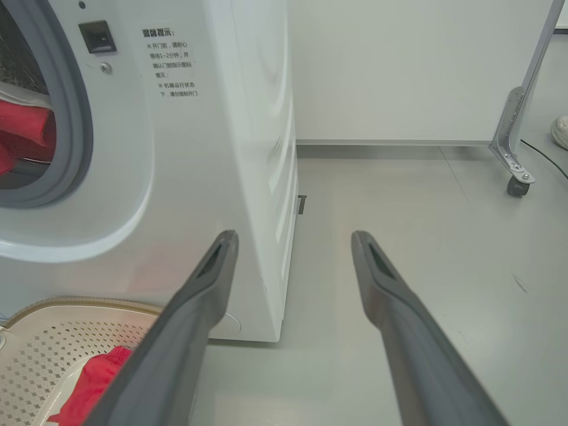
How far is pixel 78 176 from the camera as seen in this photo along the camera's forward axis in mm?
305

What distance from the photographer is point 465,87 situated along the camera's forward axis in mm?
788

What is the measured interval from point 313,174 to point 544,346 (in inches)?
27.74

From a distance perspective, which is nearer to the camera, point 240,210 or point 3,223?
point 240,210

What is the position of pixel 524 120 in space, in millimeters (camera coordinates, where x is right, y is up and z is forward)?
(677, 262, 817)

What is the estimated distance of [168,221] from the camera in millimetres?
308

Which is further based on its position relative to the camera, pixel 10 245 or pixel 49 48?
pixel 10 245

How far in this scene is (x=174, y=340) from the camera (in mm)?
63

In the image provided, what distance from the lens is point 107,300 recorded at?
41.4 cm

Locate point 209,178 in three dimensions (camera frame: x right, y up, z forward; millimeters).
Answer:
(-70, 32, 270)

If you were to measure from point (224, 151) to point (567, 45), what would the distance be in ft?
10.498

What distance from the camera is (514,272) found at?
0.582m

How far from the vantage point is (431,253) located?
64.4 cm

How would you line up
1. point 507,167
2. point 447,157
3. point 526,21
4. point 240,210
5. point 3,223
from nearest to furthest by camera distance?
point 240,210 → point 3,223 → point 526,21 → point 507,167 → point 447,157

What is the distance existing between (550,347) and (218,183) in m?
0.597

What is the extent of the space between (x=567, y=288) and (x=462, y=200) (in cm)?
31.4

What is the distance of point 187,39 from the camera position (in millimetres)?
203

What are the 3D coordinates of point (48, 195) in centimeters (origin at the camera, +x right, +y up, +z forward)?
(-26.8, 2.0, 32.2)

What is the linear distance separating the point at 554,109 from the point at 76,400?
181.5 centimetres

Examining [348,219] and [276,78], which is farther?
[348,219]

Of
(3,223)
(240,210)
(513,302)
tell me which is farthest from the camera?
(513,302)

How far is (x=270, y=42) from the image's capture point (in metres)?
0.401

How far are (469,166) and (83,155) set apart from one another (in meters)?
1.003
